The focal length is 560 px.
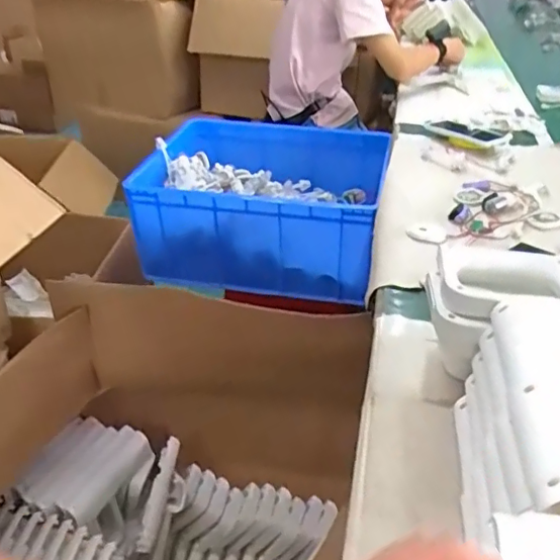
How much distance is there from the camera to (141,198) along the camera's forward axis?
1.155 metres

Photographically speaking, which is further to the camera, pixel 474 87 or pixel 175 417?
pixel 474 87

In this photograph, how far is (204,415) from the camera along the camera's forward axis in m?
1.198

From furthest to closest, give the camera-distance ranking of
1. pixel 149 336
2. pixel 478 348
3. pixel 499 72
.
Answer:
pixel 499 72 → pixel 149 336 → pixel 478 348

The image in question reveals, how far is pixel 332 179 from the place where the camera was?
4.676 feet

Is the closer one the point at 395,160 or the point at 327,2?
the point at 395,160

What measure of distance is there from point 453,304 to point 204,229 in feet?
2.416

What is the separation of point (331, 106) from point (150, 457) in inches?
40.66

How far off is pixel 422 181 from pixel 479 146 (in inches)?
10.32

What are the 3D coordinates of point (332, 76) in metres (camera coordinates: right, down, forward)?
(0.136, -0.532, 1.473)

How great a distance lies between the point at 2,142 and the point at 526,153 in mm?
1694

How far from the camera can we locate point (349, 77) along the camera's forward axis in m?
1.936

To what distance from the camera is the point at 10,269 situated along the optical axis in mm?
1546

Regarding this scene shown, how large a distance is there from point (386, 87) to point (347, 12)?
1008 mm

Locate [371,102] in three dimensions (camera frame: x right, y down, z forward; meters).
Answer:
(0.348, -0.674, 2.144)

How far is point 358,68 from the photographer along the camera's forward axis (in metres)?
1.917

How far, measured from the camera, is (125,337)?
1.047 metres

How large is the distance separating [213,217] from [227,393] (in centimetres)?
36.2

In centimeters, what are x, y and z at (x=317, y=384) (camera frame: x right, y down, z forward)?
(7.5, 20.8, 112.4)

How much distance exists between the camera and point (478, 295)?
51.0 cm

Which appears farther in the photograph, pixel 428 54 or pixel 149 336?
pixel 428 54

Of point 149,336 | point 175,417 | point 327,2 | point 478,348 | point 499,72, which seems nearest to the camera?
point 478,348

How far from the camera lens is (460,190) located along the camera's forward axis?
0.987 m
